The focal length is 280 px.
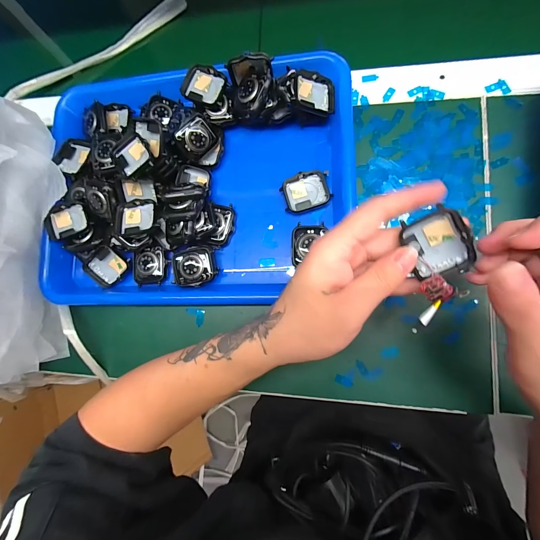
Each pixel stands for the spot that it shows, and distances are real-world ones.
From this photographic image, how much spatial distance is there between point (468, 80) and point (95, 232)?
0.421 m

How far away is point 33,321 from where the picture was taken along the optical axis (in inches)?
11.54

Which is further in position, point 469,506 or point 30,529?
point 469,506

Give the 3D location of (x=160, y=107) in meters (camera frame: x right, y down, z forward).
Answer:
(-0.121, -0.179, 0.306)

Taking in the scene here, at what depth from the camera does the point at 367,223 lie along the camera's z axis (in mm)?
172

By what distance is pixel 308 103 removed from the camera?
26.6 centimetres

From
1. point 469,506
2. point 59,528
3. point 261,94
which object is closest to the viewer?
point 59,528

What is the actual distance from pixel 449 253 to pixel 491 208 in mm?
127

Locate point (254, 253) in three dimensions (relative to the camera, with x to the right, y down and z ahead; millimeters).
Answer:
(-16, -17, 291)

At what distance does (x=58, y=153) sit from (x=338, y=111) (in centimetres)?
30.5

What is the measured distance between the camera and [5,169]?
273 millimetres

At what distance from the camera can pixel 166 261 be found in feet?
0.976

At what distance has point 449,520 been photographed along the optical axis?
0.851ft

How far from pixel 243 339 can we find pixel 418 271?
130 mm

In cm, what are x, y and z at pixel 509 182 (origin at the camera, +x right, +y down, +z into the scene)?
(22.8, -8.3, 25.6)

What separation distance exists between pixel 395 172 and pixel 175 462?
39.40 inches

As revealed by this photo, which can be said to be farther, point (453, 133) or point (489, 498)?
point (489, 498)

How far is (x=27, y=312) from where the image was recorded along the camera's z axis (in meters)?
0.286

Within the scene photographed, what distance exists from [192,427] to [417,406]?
0.872m

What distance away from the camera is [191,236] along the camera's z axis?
27.8 centimetres

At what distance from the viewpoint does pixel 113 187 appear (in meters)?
0.288

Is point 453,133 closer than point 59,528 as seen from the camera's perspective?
No

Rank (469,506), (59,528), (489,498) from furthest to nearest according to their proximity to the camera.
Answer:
(489,498) > (469,506) > (59,528)
